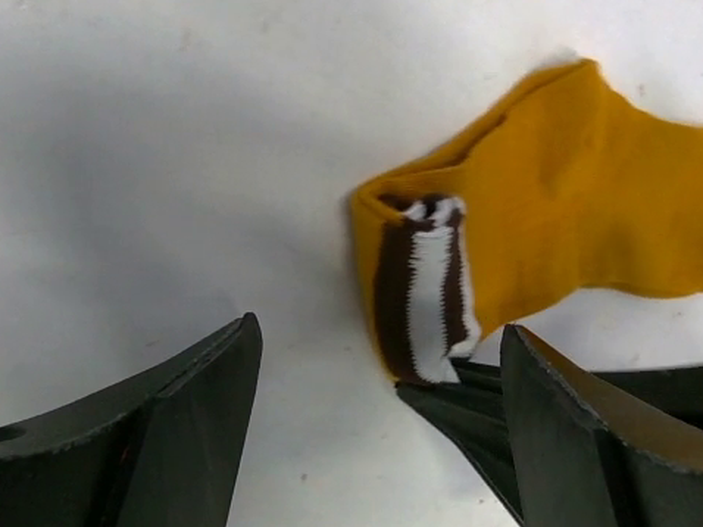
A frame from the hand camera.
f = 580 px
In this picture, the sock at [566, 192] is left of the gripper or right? From what I can see, right.
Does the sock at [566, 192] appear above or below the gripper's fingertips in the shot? In the shot, the sock at [566, 192] is above the gripper's fingertips.
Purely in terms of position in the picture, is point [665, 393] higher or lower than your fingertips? Point [665, 393] is lower in the picture.
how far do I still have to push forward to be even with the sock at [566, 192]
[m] Something like 0.086 m.
